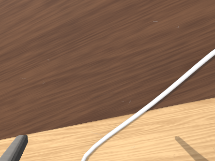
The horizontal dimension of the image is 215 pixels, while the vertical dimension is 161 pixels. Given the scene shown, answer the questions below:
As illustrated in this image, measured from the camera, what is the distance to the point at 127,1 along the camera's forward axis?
228 mm

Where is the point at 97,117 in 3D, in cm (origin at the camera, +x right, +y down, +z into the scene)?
(-1.3, 4.6, 28.4)

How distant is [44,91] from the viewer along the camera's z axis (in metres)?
0.27

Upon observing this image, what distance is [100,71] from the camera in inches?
10.19

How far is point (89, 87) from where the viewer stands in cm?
26.7

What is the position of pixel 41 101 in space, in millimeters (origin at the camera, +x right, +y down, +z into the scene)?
(-82, 26, 273)

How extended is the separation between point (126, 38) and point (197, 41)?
7.7 centimetres

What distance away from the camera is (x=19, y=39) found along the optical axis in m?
0.24

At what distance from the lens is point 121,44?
0.25 m

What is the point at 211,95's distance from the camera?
0.898 ft

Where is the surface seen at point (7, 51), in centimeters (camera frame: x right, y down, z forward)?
(-11.3, -3.2, 24.7)

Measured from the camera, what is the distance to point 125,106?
0.28 m

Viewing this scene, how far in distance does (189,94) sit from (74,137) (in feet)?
0.51

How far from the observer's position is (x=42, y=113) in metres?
0.28
